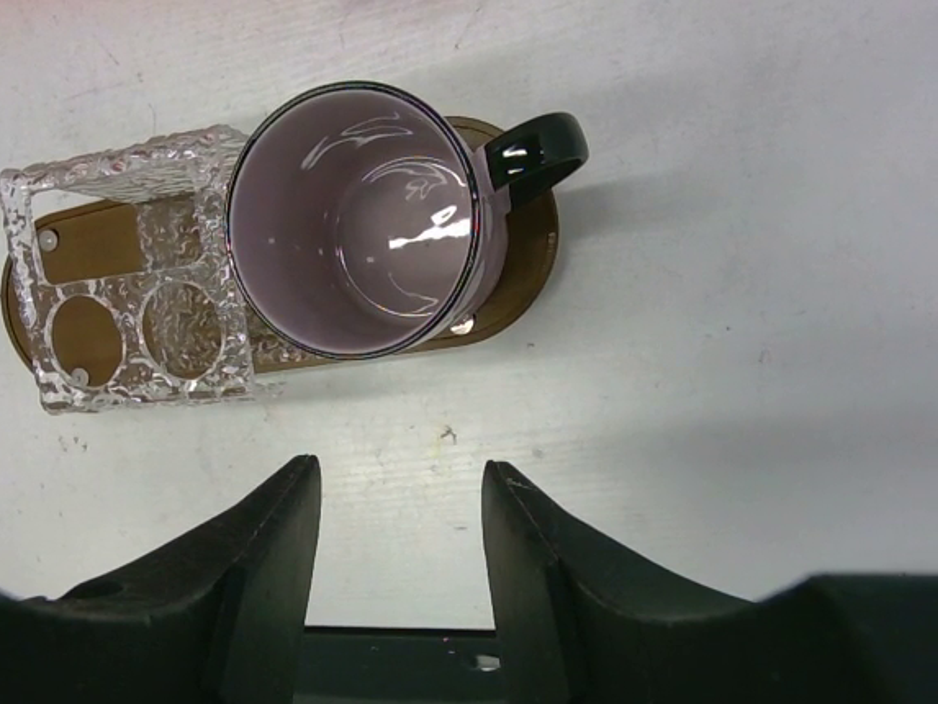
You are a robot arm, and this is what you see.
Query: After going 4 inches forward, am I still short of the tray at pixel [523, 280]?
Result: Yes
Query: lateral offset of the pink mug at pixel [359, 215] from the end effector's fingertips. (in inches) Leave out the unit. Use signs: + is left.
Result: 0.8
Query: If I wanted my jaws lined up with the tray at pixel [523, 280], how far would I slide sideways in inches? Leave out the unit. Positive means left.
Result: -2.0
Query: Tell me the distance between the camera and the pink mug at pixel [359, 215]. (in inches) Leave out the unit.
Result: 11.0
